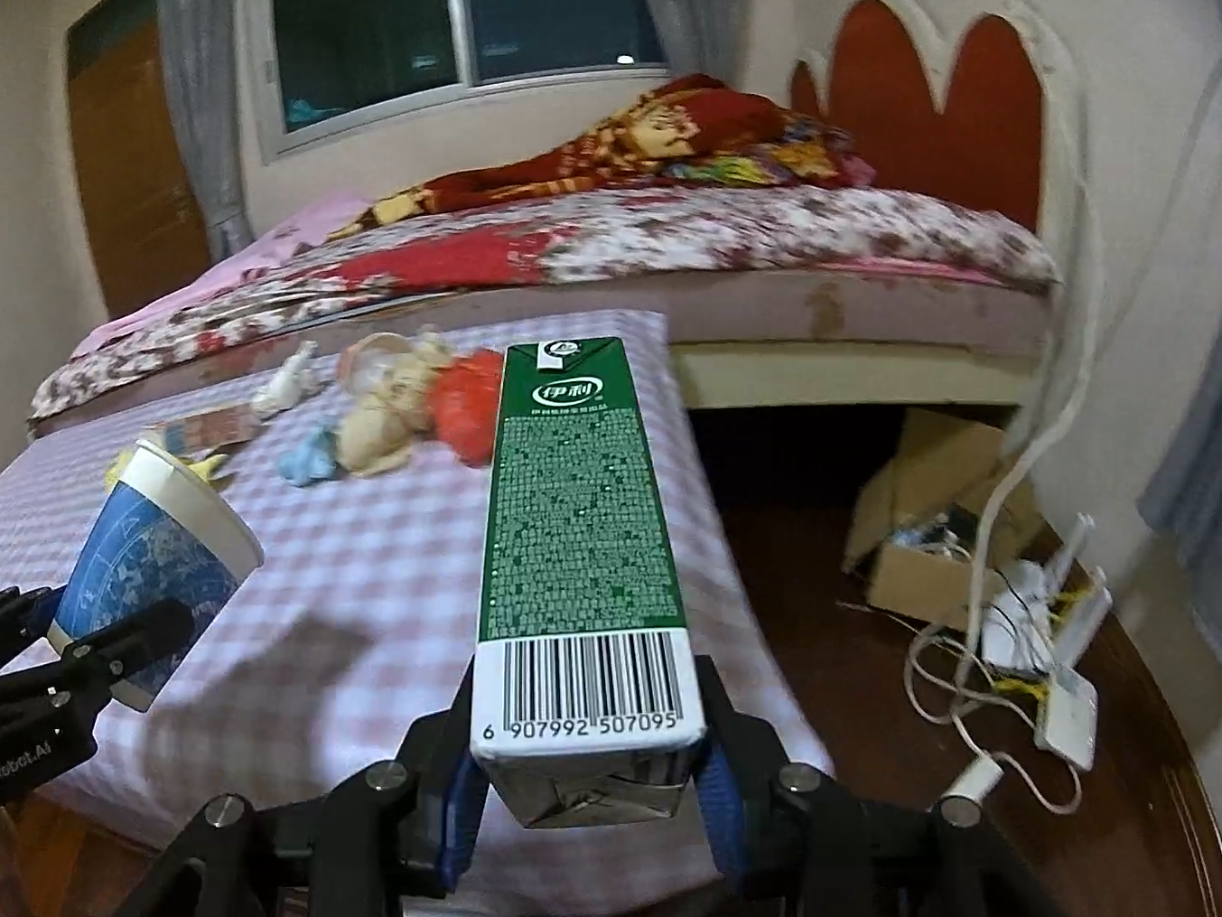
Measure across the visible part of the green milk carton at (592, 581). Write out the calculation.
Real span ≈ 3.4 cm
Edge pixels: (483, 588), (676, 576)
Span in pixels = √((676 - 483)² + (588 - 576)²) = 193 px
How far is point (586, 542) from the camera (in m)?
0.104
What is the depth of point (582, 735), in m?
0.078
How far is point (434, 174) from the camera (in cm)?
169.0
